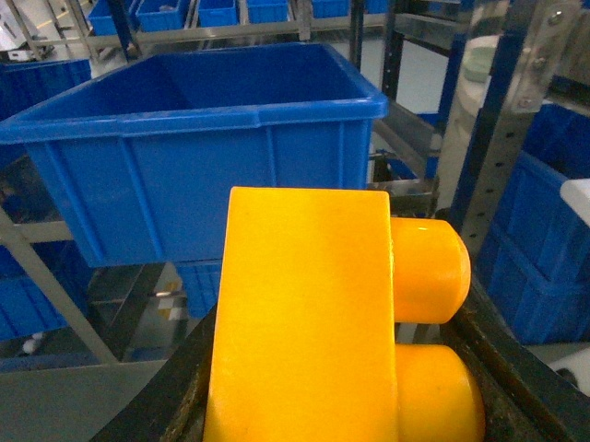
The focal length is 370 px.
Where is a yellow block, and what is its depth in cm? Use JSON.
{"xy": [309, 322], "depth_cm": 7.2}
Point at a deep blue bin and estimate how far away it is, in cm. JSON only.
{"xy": [198, 138], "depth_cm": 32.1}
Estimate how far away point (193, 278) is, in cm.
84.0
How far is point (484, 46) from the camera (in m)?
0.421
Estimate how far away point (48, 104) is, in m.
0.409
